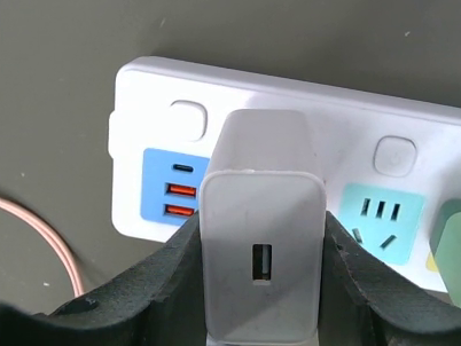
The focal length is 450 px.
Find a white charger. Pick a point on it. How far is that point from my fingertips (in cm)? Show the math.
Where the fingertips would meet: pixel (265, 220), depth ≈ 14.9 cm
White charger: pixel (262, 190), depth ≈ 11.1 cm
Forward = object depth - fingertip depth = 11.1 - 14.9 = -3.8 cm
Right of the fingertips ≈ 0.0 cm
Down from the fingertips ≈ -1.3 cm
Straight-line distance = √(forward² + right² + down²) = √((-3.8)² + 0.0² + (-1.3)²) = 4.0 cm
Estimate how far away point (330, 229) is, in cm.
12.4
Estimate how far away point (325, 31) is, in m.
0.190
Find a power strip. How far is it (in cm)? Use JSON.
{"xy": [397, 156], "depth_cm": 17.6}
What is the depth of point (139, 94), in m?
0.178
